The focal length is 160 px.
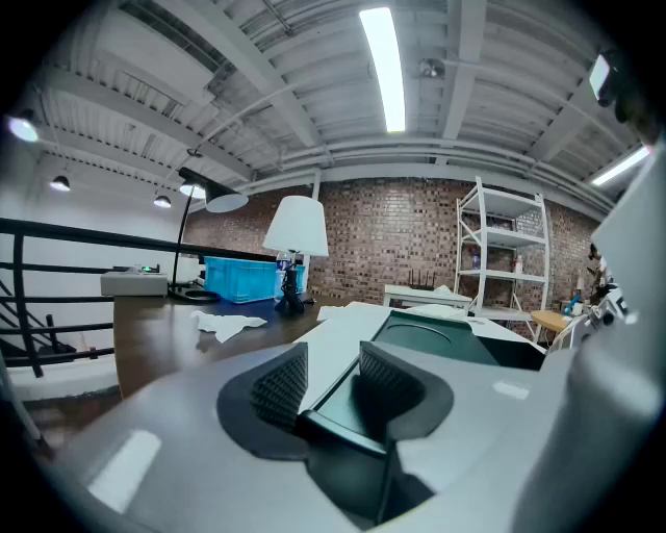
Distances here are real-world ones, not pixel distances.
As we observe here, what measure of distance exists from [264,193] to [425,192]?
265.3cm

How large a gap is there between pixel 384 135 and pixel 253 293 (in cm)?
240.3

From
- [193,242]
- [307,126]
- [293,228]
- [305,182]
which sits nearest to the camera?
[293,228]

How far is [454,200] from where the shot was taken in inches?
68.14

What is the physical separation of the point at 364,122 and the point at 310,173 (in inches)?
44.87

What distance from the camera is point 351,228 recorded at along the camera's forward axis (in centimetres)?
220.2

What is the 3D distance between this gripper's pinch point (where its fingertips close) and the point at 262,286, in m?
0.544

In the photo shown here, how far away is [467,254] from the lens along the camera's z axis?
1.628 meters

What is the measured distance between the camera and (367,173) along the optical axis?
7.068ft

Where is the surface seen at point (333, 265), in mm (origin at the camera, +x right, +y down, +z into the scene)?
(-7, 2, 2263)

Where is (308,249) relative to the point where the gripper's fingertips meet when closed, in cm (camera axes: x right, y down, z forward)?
(-8.3, -10.2, 34.7)

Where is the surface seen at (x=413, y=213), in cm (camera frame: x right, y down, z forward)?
(106.8, -69.8, 192.2)

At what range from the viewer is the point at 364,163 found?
219.6 cm

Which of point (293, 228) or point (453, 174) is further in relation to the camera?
point (453, 174)

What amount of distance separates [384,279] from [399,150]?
171.7cm

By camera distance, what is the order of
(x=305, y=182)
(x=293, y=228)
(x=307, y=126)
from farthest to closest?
(x=305, y=182)
(x=307, y=126)
(x=293, y=228)

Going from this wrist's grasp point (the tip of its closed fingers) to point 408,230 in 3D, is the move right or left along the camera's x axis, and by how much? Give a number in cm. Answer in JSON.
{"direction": "right", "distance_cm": 97.6}

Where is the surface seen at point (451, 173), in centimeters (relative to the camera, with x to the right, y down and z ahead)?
(166.6, -131.9, 173.8)

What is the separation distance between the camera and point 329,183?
235.8 cm

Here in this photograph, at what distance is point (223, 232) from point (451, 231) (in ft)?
13.376

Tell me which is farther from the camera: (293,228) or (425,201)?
(425,201)

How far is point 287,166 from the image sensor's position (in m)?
2.268

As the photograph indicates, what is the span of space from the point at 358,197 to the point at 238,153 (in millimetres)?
2424

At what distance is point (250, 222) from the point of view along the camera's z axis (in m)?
2.667

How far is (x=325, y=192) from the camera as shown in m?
2.371

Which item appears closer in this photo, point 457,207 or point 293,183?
point 457,207

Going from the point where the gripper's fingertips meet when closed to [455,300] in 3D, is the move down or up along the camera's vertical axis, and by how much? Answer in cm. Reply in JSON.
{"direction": "down", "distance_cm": 22.7}
